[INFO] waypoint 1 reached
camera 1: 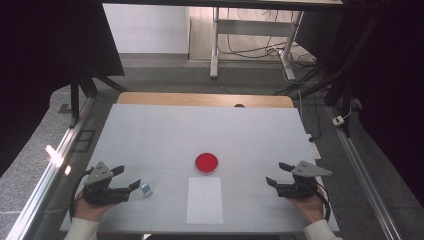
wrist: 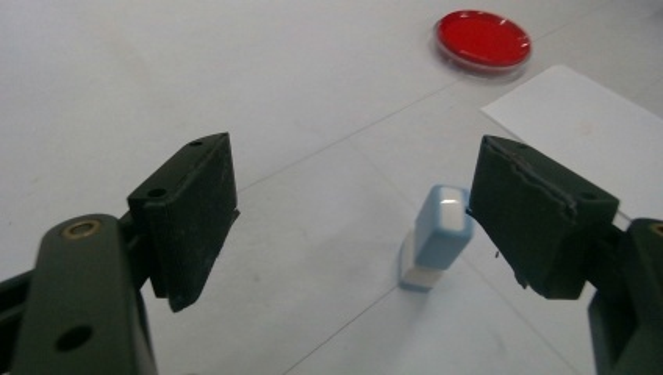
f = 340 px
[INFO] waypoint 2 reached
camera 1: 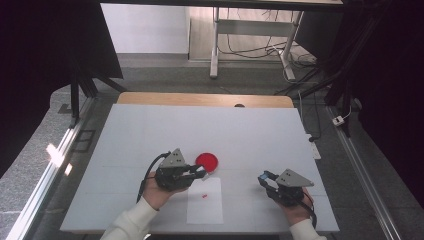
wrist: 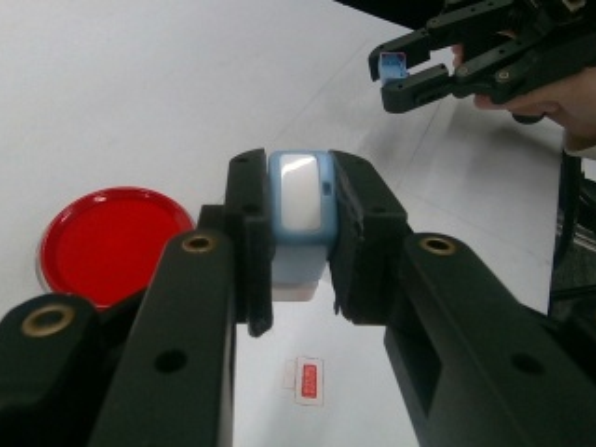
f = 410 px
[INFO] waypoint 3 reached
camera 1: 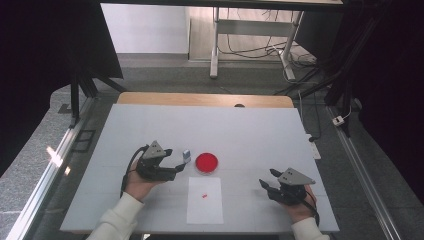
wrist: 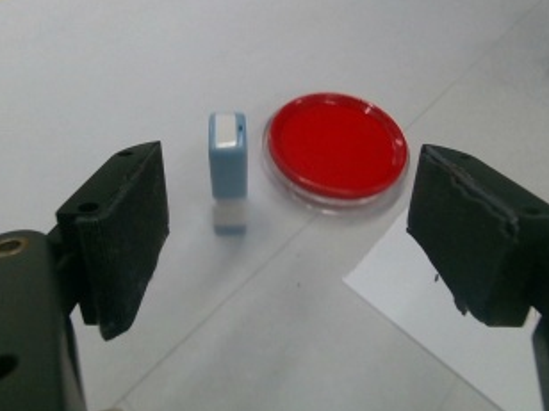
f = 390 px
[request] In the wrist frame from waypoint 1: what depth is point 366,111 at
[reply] 236mm
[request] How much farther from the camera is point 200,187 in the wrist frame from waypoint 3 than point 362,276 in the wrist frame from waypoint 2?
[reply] 114mm
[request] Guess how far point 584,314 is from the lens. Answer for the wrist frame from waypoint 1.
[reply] 164mm
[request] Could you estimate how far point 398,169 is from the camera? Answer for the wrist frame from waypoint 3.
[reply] 204mm
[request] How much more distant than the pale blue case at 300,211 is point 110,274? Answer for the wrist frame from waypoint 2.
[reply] 89mm
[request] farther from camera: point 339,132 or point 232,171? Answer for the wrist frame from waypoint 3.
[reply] Point 339,132
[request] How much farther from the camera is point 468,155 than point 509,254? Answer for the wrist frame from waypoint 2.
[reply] 58mm
